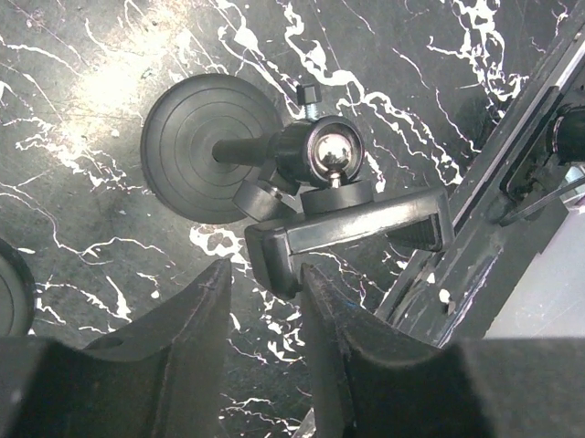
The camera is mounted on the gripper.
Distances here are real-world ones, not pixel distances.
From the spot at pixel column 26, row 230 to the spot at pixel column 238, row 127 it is 16.8 cm.
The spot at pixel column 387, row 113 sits 36.6 cm from the camera.
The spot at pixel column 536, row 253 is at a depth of 48.6 cm.
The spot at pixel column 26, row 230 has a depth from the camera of 26.1 cm.
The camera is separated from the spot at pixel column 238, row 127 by 30.5 cm.
